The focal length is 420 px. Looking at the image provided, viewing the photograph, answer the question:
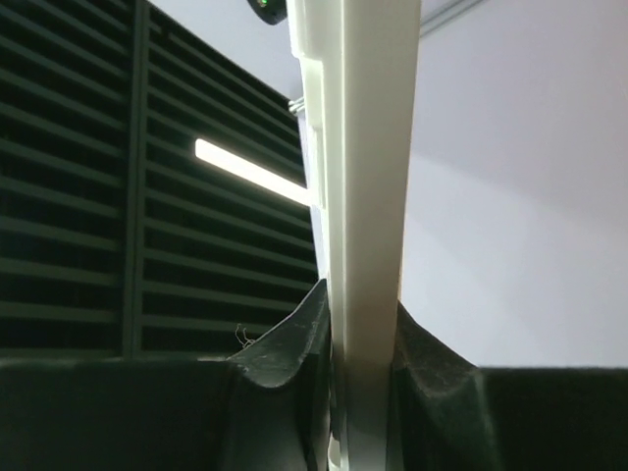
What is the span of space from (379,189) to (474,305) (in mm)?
744

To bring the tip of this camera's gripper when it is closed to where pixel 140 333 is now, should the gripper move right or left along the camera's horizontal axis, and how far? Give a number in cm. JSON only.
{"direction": "left", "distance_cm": 65.6}

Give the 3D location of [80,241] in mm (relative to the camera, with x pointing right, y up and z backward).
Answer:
(-886, -25, -1719)

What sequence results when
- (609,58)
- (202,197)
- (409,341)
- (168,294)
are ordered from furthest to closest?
(202,197)
(168,294)
(609,58)
(409,341)

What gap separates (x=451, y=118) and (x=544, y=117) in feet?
0.622

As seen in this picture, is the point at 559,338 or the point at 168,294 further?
the point at 168,294

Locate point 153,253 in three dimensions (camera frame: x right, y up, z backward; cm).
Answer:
(-64.5, -7.5, -179.7)

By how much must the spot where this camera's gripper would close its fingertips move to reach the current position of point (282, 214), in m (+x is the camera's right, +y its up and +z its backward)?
(-0.176, 0.129, -2.096)

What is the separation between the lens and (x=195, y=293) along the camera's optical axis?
1.853 m

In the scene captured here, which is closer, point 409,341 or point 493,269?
point 409,341

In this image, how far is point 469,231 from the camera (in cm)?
78.9

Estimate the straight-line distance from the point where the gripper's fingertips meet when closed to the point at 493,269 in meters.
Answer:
0.672

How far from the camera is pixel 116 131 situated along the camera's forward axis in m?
2.003

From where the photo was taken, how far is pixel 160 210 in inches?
75.34

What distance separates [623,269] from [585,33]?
0.439 metres

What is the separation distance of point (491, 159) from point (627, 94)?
24.4cm

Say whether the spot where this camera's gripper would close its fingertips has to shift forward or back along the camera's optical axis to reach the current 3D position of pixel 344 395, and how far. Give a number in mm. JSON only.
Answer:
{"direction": "back", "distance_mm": 52}

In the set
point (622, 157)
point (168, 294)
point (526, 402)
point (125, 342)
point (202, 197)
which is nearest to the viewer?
point (526, 402)

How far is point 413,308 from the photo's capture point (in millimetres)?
835

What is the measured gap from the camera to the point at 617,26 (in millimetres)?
687

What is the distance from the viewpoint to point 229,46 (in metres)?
0.960

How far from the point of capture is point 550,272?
26.55 inches

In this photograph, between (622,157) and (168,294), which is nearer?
(622,157)

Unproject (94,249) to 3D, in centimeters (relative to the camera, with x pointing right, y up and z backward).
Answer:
(-84.8, -5.6, -174.4)

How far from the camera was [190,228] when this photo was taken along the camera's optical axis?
1962 millimetres

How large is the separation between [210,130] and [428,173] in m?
1.755

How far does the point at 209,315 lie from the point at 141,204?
1.791 feet
